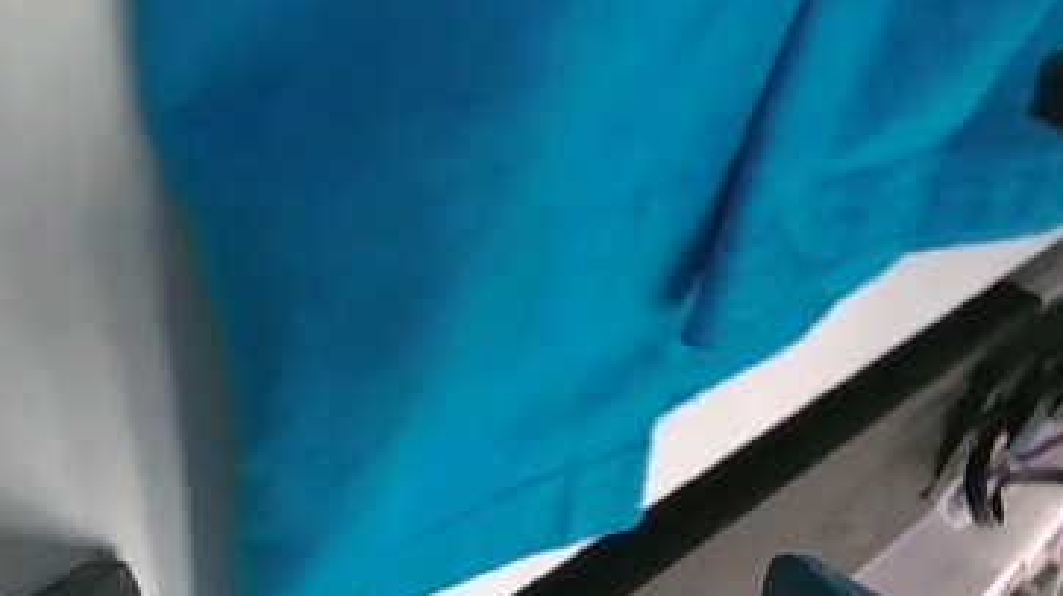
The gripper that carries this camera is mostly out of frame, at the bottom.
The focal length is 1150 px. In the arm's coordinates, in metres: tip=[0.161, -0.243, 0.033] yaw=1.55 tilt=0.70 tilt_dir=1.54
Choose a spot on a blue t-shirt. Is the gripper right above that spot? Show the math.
Blue t-shirt: at (568, 60)
Going straight down, the gripper lands at: (364, 507)
Gap right in the picture ≈ 0.033 m
Gap up in the picture ≈ 0.056 m
Picture right, in the arm's axes = (cos(yaw), sin(yaw)) = (cos(1.55), sin(1.55)) = (0.021, 1.000)
Picture up, in the arm's axes = (-sin(yaw), cos(yaw)) = (-1.000, 0.021)
Move = gap right × picture right + gap up × picture up = 0.033 × (0.021, 1.000) + 0.056 × (-1.000, 0.021) = (-0.055, 0.034) m
New position = tip + move = (0.161, -0.243) + (-0.055, 0.034) = (0.106, -0.209) m
Length of the move = √((-0.055)² + 0.034²) = 0.065 m
Lined up (within 0.02 m)? 0.065 ≥ 0.02, so no
